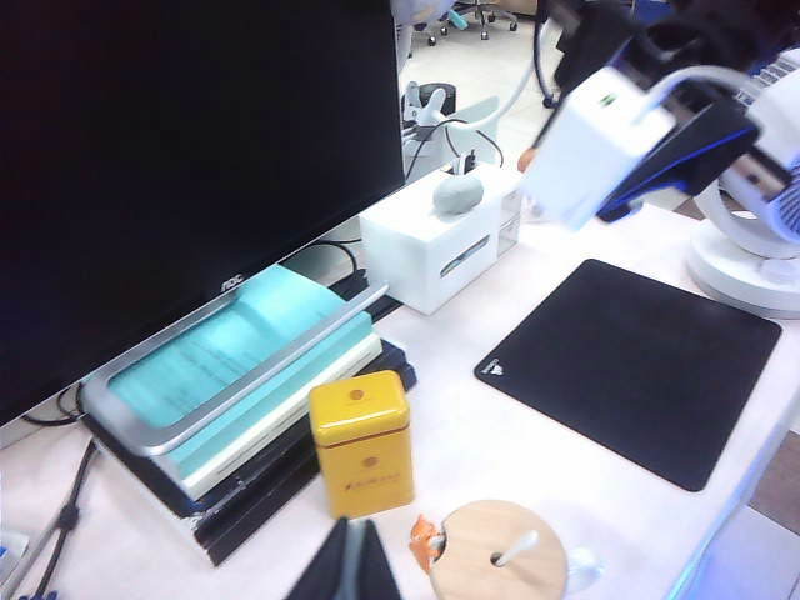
Are the gripper fingertips closer than 1000 mm to the yellow tin at (364, 445)? Return a boolean.

True

